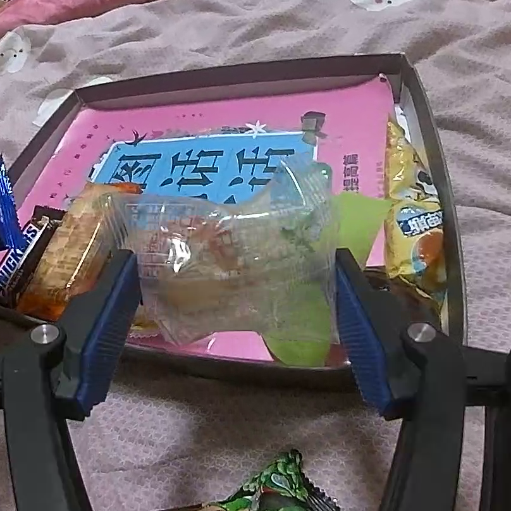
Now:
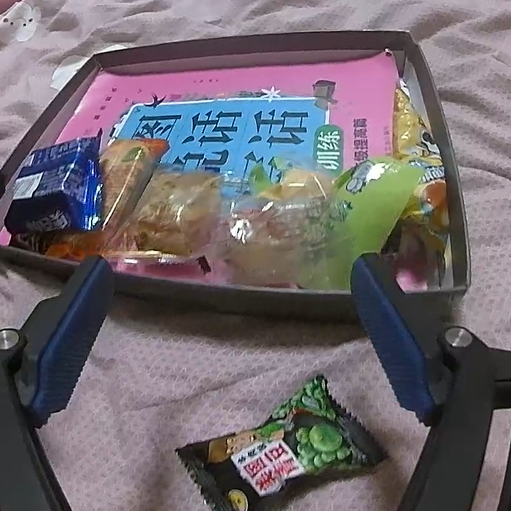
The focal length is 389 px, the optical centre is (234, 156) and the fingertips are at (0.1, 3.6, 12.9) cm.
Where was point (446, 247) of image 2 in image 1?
[442, 306]
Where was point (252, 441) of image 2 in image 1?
out of view
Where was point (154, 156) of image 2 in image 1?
[126, 202]
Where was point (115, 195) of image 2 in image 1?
[84, 246]
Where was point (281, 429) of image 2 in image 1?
[247, 507]
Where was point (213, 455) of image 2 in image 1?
out of view
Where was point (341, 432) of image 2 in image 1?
out of view
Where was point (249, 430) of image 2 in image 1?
[215, 503]
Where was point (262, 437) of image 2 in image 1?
out of view
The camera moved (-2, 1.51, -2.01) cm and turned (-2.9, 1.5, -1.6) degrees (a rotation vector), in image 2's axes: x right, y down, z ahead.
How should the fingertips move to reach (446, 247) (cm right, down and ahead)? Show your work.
Match in image 1: (442, 306)
Lens distortion: too large to triangulate
Depth ≈ 16.4 cm
Right of the camera ≈ 10.2 cm
Down from the camera ≈ 4.4 cm
Offset = (right, down, depth) − fingertips = (10.2, 4.4, 16.4) − (0.1, 3.6, 12.9) = (10.1, 0.8, 3.5) cm
Between the fingers? no
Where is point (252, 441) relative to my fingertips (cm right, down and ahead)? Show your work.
Match in image 1: out of view, so can't triangulate
Depth ≈ 12.2 cm
Right of the camera ≈ 0.7 cm
Down from the camera ≈ 11.1 cm
Offset = (right, down, depth) − fingertips = (0.7, 11.1, 12.2) − (0.1, 3.6, 12.9) = (0.6, 7.5, -0.7) cm
Between the fingers? no
